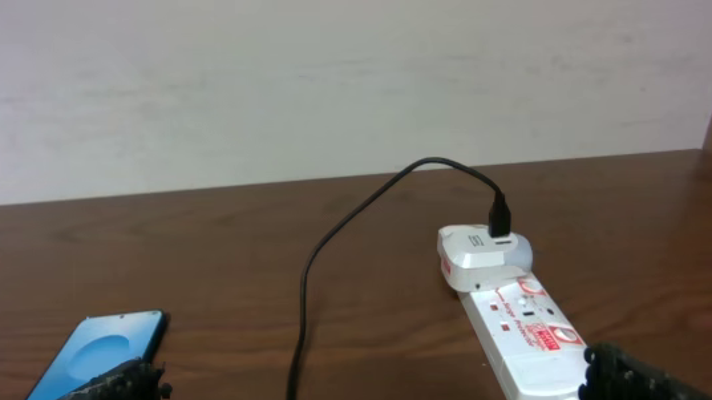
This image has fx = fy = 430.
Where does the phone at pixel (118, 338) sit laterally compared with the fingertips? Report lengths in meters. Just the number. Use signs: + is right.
-0.193

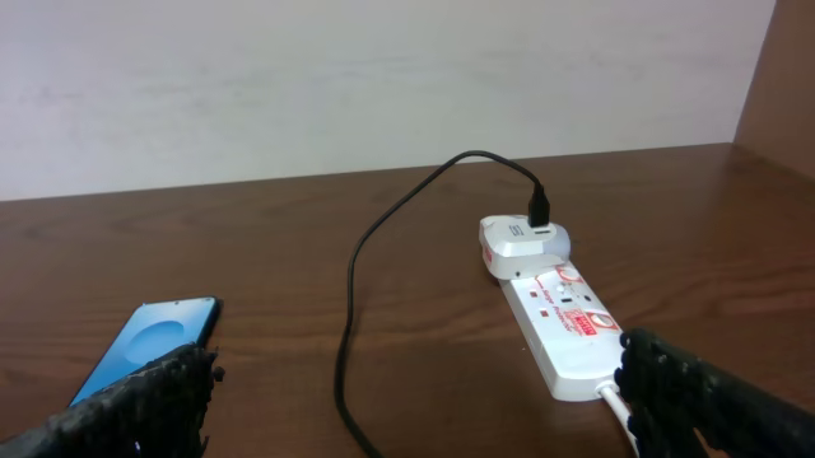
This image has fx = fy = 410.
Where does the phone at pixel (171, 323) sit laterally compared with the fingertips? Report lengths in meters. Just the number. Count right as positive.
-0.195

